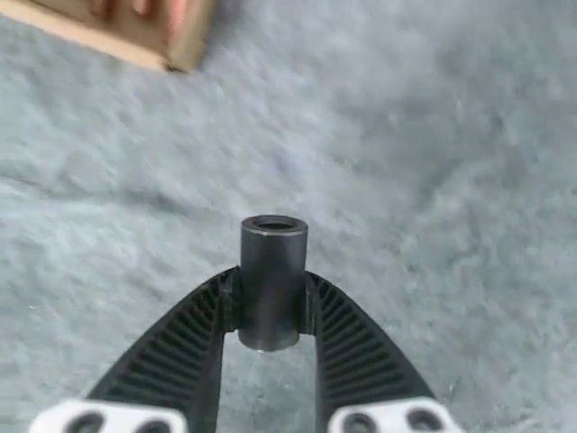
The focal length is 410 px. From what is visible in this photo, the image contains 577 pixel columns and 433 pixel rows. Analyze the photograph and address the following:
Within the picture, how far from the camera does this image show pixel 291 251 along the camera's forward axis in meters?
0.112

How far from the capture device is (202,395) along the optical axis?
0.270 ft

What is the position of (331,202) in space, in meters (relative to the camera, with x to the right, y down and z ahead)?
(0.017, -0.007, 0.198)

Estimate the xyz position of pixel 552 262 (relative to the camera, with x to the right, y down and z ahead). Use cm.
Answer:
(12.7, 2.2, 20.3)

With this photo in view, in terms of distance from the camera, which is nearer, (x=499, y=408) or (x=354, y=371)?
(x=354, y=371)

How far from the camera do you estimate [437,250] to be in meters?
0.202

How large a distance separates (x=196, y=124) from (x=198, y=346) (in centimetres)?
12.2

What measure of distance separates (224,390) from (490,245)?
15.9 centimetres

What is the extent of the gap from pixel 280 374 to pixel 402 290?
0.080 meters

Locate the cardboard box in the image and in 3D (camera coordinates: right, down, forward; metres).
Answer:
[186, 40], at (-0.045, -0.072, 0.165)

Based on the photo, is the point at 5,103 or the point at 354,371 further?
the point at 5,103

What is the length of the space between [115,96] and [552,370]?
0.855 feet

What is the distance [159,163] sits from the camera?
7.64 inches

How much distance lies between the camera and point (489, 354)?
0.215 metres

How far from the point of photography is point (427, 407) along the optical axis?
77 mm

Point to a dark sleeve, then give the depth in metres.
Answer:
[273,262], 0.111 metres

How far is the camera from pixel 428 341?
0.702 ft

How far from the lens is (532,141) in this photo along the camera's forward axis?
18.9 cm

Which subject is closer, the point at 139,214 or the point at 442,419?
the point at 442,419
